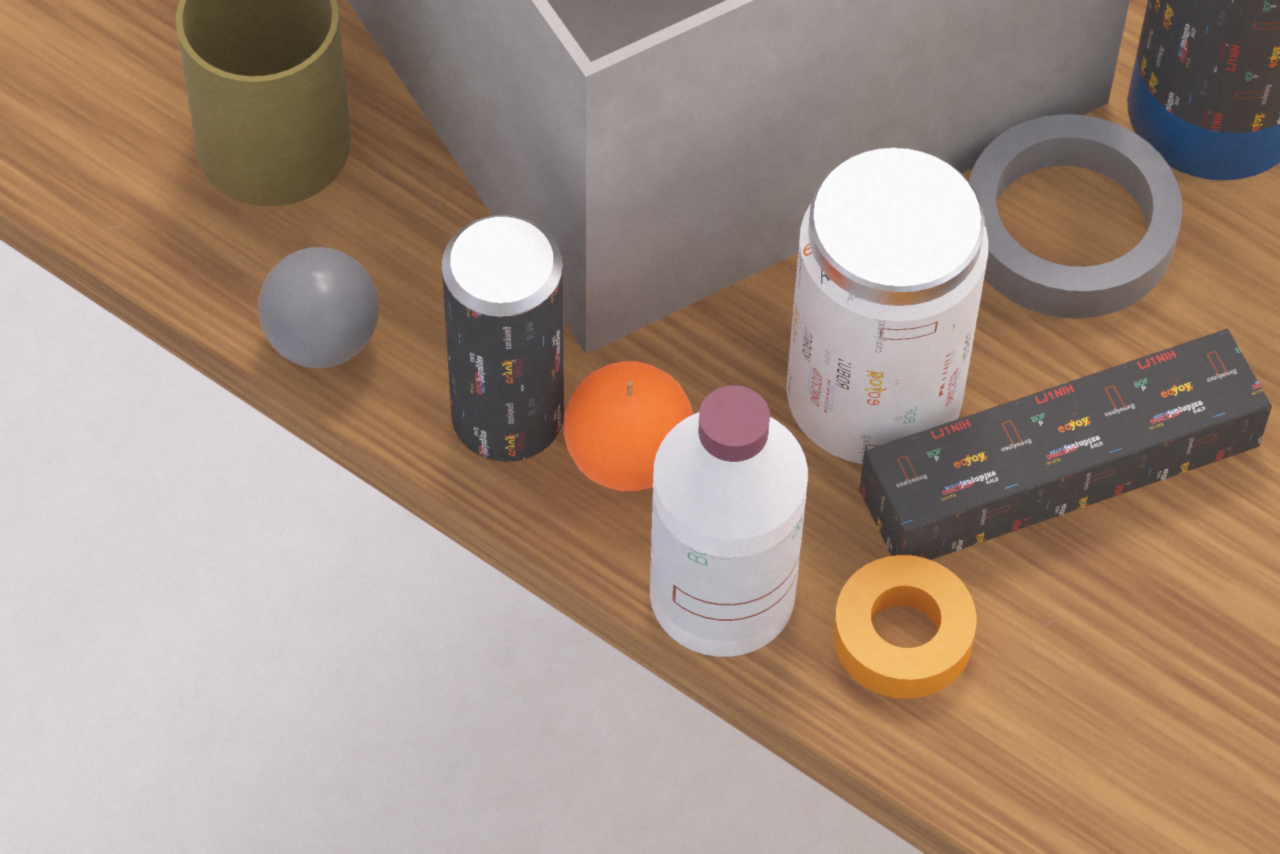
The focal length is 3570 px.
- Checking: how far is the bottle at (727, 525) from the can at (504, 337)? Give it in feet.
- I'd say 0.4 ft.
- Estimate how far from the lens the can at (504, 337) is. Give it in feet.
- Its depth is about 5.2 ft.
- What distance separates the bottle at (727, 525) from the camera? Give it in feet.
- About 5.0 ft.
